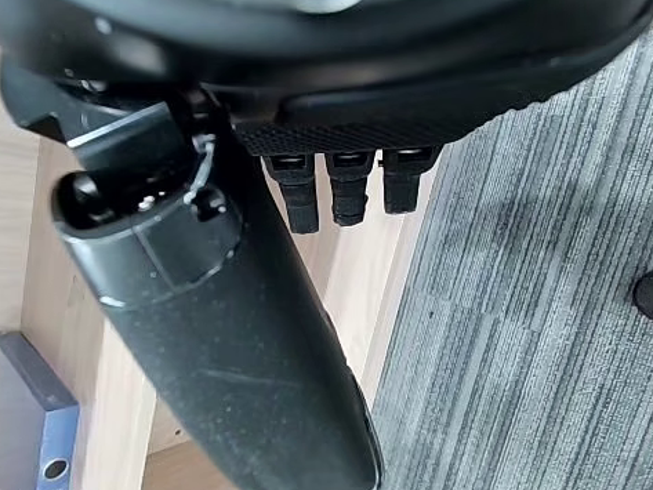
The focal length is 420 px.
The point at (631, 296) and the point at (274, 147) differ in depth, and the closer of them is the point at (274, 147).
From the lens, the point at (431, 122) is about 7 cm away.
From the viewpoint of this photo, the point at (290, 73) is 5 cm away.
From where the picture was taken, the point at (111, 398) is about 38 cm away.
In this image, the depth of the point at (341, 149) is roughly 8 cm.
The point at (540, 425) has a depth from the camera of 59 cm.
